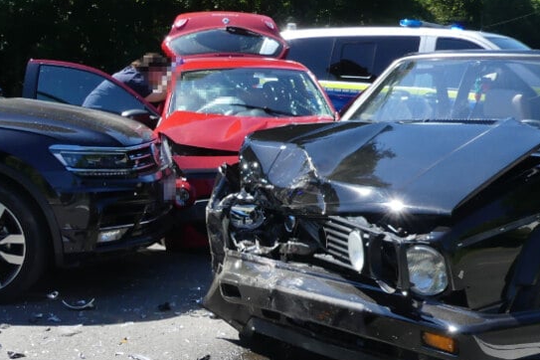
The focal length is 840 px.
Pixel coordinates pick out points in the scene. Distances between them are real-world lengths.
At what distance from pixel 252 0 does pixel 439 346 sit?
22.9 metres

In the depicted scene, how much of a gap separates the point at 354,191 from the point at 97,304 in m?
2.29

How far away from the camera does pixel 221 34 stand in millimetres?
11454

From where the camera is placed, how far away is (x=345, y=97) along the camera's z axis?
1207 cm

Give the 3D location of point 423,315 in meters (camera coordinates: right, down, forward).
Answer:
(0.63, 0.56, 3.47)

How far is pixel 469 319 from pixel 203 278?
3.07 meters

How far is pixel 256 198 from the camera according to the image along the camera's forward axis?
4343mm

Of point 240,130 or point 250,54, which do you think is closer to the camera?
point 240,130

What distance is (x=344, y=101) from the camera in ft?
39.4

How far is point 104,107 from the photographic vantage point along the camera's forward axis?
320 inches

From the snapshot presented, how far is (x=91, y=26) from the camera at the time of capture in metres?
20.1

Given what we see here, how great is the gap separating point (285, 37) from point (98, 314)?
8399mm

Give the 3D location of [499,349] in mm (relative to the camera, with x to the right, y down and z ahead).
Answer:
(926, 684, 3413)

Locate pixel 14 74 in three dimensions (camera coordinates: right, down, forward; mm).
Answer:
(-5765, -2389, 18910)

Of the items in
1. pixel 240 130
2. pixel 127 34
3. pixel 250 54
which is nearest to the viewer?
pixel 240 130

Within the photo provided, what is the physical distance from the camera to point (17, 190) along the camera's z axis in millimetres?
5298

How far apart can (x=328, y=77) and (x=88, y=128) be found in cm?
719

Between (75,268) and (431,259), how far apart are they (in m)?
2.84

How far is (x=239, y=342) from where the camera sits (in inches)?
191

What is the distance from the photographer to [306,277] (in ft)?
12.6

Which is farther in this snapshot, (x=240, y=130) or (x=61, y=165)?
(x=240, y=130)

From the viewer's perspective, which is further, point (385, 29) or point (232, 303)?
point (385, 29)

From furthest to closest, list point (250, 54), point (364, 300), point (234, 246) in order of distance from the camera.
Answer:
1. point (250, 54)
2. point (234, 246)
3. point (364, 300)
